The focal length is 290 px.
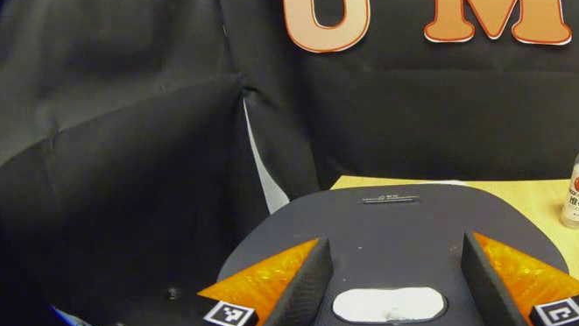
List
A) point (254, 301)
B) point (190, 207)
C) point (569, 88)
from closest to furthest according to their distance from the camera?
point (254, 301), point (569, 88), point (190, 207)

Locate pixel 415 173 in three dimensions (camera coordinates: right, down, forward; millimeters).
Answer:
(341, 40, 710)

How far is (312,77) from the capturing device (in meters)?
0.768

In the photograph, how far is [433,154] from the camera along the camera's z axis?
0.651m

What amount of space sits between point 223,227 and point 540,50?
105.8 centimetres

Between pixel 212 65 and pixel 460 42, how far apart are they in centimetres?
71.9

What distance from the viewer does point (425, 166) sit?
68.2cm

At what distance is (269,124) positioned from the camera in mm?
956

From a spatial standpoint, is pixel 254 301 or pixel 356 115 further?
pixel 356 115

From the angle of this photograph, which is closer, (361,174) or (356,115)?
(356,115)

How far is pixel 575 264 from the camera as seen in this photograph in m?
0.234

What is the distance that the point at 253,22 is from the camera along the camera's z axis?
2.634ft

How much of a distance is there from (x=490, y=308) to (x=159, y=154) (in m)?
0.749

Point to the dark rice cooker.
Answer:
(392,225)

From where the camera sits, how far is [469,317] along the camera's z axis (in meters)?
0.094

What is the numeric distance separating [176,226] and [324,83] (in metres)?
0.629

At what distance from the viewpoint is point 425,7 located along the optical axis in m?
0.484

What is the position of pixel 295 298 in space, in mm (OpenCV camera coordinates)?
(-3, 66, 109)
